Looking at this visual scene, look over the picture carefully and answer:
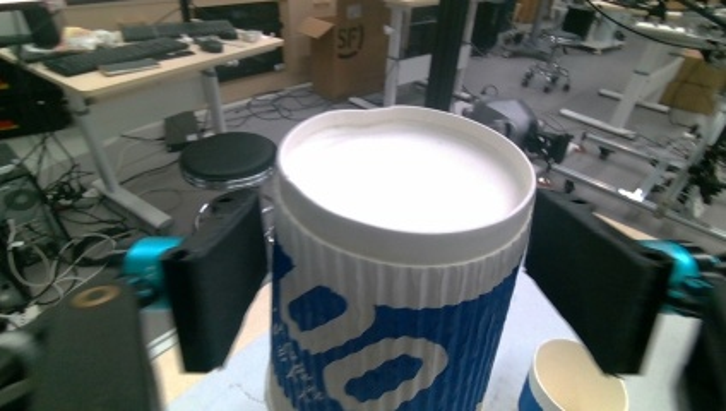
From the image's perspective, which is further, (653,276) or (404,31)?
(404,31)

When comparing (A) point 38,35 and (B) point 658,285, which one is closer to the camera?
(B) point 658,285

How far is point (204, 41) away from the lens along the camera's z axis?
1379 millimetres

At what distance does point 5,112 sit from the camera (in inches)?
78.26

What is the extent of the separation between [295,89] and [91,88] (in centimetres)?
188.5

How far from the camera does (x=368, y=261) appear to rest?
71 mm

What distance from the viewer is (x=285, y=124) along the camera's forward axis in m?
2.360

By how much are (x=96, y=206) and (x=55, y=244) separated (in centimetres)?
30.2

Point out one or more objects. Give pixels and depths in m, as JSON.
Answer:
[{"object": "top cup", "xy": [398, 283], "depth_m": 0.072}]

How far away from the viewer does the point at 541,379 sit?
1.145 ft

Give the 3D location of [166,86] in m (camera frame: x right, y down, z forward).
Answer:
(-0.882, -0.532, 1.660)

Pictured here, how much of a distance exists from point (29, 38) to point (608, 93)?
11.702 feet

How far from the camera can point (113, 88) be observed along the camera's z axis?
1074 mm

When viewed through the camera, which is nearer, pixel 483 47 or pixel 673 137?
pixel 673 137

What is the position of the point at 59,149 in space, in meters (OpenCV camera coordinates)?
(-1.629, -0.295, 1.972)

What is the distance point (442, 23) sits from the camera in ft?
4.263

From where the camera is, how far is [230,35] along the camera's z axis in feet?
4.998

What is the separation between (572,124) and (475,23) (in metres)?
1.715
